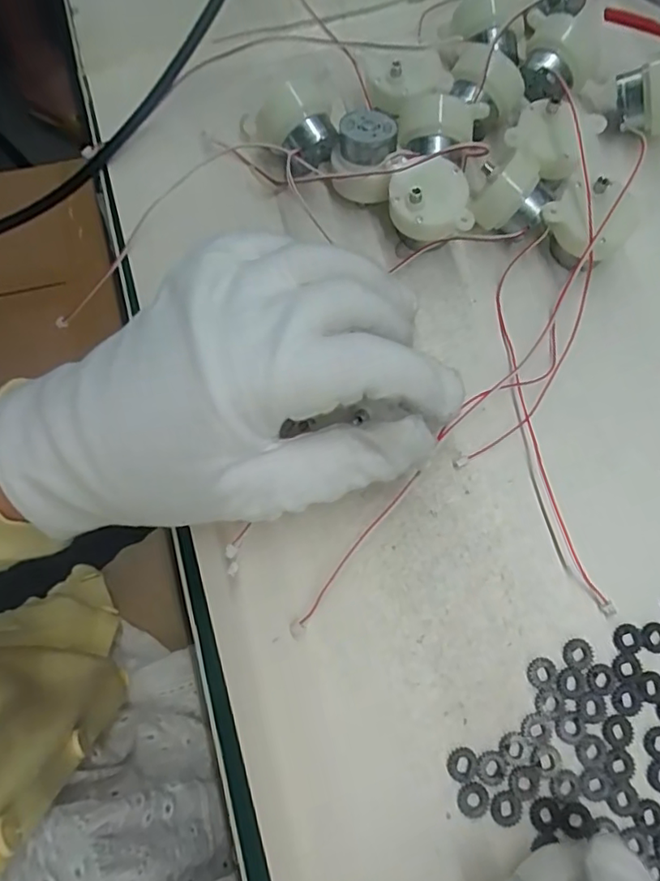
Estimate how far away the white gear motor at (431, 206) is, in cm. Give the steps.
Endpoints: (388, 212), (469, 190)
True size ≈ 3.5 cm
Size in the image = √((469 − 388)² + (212 − 190)²) = 84 px
Focal length ≈ 570 px
Depth = focal length × true size ÷ size in the image = 570 × 3.5 ÷ 84 = 23.8 cm
